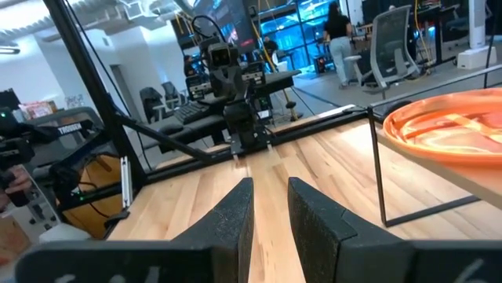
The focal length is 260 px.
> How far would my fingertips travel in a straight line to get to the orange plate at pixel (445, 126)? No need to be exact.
The orange plate is 24 centimetres away.
